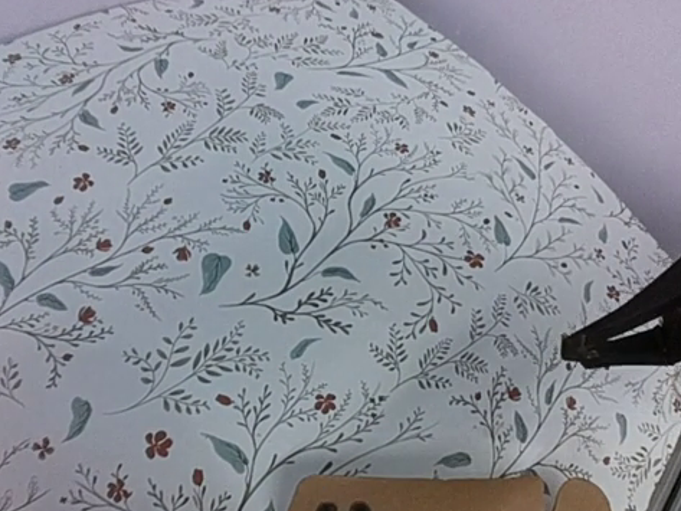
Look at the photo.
[request] Which sits closer to the camera, the spot at <370, 38> or the spot at <137, 166>, in this frame?
[reply] The spot at <137, 166>
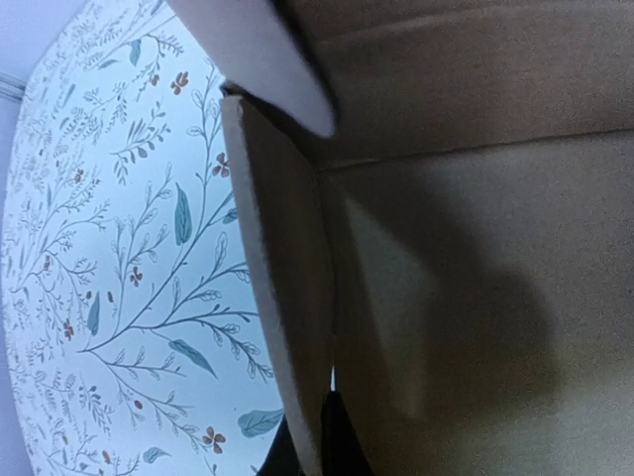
[request] Which sits closer to the camera, the spot at <420, 132> or the spot at <335, 269>, in this frame?
[reply] The spot at <420, 132>
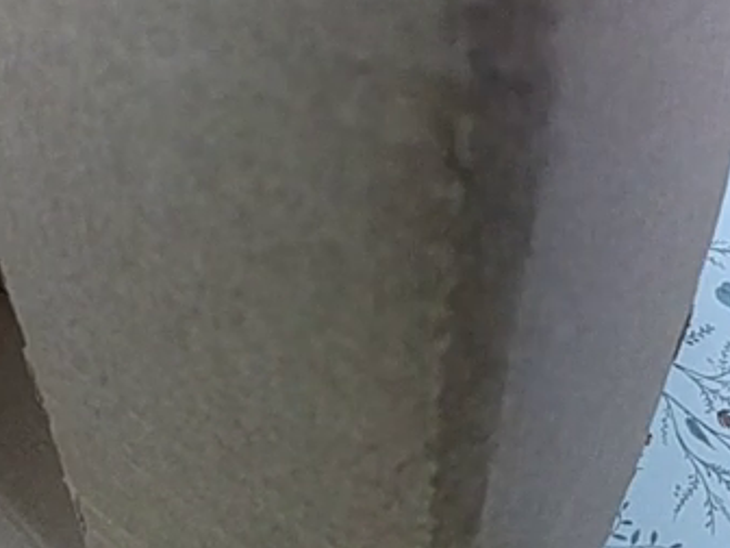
[request] Which sits closer to the camera, the spot at <183, 525> or the spot at <242, 255>, in this frame?
[reply] The spot at <242, 255>
